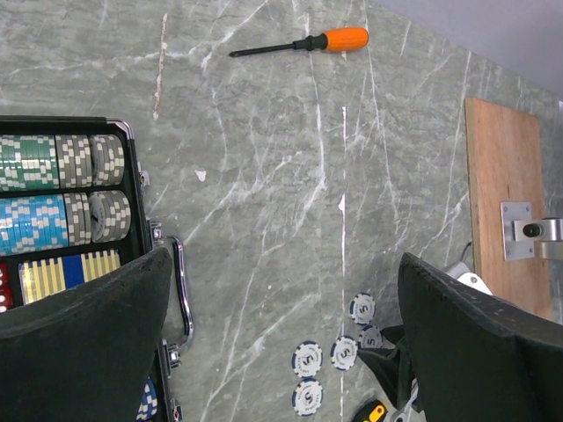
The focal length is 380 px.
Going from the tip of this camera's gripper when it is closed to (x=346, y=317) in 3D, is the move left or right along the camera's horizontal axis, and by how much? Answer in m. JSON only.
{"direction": "right", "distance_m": 0.077}

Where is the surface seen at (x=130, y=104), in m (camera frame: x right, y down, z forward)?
(-0.135, -0.096, 0.348)

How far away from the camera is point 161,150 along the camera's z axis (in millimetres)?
359

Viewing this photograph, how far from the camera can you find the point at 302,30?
1.480 ft

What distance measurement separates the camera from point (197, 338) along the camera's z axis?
14.28 inches

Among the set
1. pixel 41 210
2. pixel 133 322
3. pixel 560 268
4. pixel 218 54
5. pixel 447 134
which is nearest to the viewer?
pixel 133 322

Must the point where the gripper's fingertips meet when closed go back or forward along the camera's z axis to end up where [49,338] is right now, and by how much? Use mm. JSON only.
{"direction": "back", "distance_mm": 72}

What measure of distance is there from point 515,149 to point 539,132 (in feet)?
0.43

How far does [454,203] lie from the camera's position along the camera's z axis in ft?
1.89

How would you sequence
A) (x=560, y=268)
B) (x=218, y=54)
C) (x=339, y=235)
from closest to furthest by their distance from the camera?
(x=218, y=54), (x=339, y=235), (x=560, y=268)

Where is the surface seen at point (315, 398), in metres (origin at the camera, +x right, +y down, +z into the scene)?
(0.038, 0.210, 0.421)

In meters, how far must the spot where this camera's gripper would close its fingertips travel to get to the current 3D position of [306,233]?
0.29

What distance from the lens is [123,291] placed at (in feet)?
0.36

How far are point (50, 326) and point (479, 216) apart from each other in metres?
0.63

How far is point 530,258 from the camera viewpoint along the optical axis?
0.66 m

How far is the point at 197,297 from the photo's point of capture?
366mm

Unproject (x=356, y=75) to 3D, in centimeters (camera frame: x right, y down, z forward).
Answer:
(9.9, -17.7, 49.1)

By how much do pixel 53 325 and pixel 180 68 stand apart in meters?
0.34

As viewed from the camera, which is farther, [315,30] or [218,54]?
[315,30]

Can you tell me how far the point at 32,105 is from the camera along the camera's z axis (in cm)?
31.0

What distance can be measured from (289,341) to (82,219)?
0.24 m

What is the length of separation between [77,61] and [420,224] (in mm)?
448

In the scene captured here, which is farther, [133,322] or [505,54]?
[505,54]

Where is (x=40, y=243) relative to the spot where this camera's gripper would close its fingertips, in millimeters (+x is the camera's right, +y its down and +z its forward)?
(-169, 4, 121)

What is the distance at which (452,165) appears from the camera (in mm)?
581

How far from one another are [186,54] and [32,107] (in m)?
0.14

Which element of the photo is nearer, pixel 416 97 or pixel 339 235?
pixel 339 235
